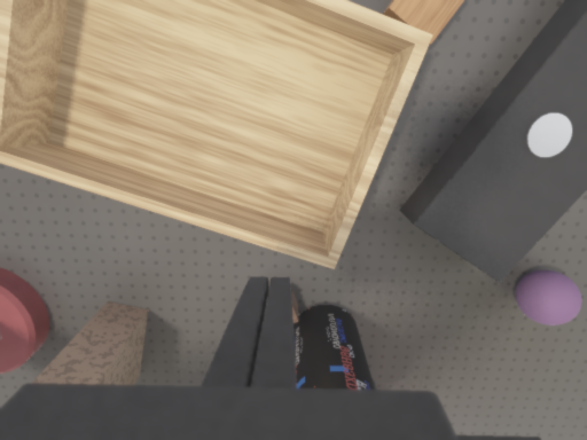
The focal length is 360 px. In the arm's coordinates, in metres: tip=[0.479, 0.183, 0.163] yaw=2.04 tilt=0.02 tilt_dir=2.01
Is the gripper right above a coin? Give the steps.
Coin: pixel (548, 134)
Going straight down, the gripper lands at: (280, 199)
Error right in the picture ≈ 0.160 m
Error up in the picture ≈ 0.050 m
Picture right, in the arm's axes = (cos(yaw), sin(yaw)) = (cos(2.04), sin(2.04)) = (-0.452, 0.892)
Picture up, in the arm's axes = (-sin(yaw), cos(yaw)) = (-0.892, -0.452)
Move = error right × picture right + error up × picture up = 0.160 × (-0.452, 0.892) + 0.050 × (-0.892, -0.452) = (-0.117, 0.120) m
Goal = tip + move = (0.479, 0.183) + (-0.117, 0.120) = (0.362, 0.303) m
Length of the move = √((-0.117)² + 0.120²) = 0.168 m
Lined up (within 0.02 m)? 0.168 ≥ 0.02, so no
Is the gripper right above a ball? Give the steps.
Ball: pixel (548, 297)
Going straight down, the gripper lands at: (280, 199)
Error right in the picture ≈ 0.186 m
Error up in the picture ≈ -0.060 m
Picture right, in the arm's axes = (cos(yaw), sin(yaw)) = (cos(2.04), sin(2.04)) = (-0.452, 0.892)
Picture up, in the arm's axes = (-sin(yaw), cos(yaw)) = (-0.892, -0.452)
Move = error right × picture right + error up × picture up = 0.186 × (-0.452, 0.892) + (-0.060) × (-0.892, -0.452) = (-0.031, 0.193) m
Goal = tip + move = (0.479, 0.183) + (-0.031, 0.193) = (0.448, 0.376) m
Length of the move = √((-0.031)² + 0.193²) = 0.195 m
Lined up (within 0.02 m)? 0.195 ≥ 0.02, so no
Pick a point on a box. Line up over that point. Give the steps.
Box: pixel (497, 165)
Going straight down, the gripper lands at: (280, 199)
Error right in the picture ≈ 0.134 m
Error up in the picture ≈ 0.031 m
Picture right, in the arm's axes = (cos(yaw), sin(yaw)) = (cos(2.04), sin(2.04)) = (-0.452, 0.892)
Picture up, in the arm's axes = (-sin(yaw), cos(yaw)) = (-0.892, -0.452)
Move = error right × picture right + error up × picture up = 0.134 × (-0.452, 0.892) + 0.031 × (-0.892, -0.452) = (-0.088, 0.106) m
Goal = tip + move = (0.479, 0.183) + (-0.088, 0.106) = (0.391, 0.289) m
Length of the move = √((-0.088)² + 0.106²) = 0.138 m
Lined up already (within 0.02 m)? 0.138 ≥ 0.02, so no
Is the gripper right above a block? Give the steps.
Block: pixel (423, 14)
Going straight down, the gripper lands at: (280, 199)
Error right in the picture ≈ 0.083 m
Error up in the picture ≈ 0.116 m
Picture right, in the arm's axes = (cos(yaw), sin(yaw)) = (cos(2.04), sin(2.04)) = (-0.452, 0.892)
Picture up, in the arm's axes = (-sin(yaw), cos(yaw)) = (-0.892, -0.452)
Move = error right × picture right + error up × picture up = 0.083 × (-0.452, 0.892) + 0.116 × (-0.892, -0.452) = (-0.141, 0.022) m
Goal = tip + move = (0.479, 0.183) + (-0.141, 0.022) = (0.338, 0.205) m
Length of the move = √((-0.141)² + 0.022²) = 0.143 m
Lined up (within 0.02 m)? 0.143 ≥ 0.02, so no
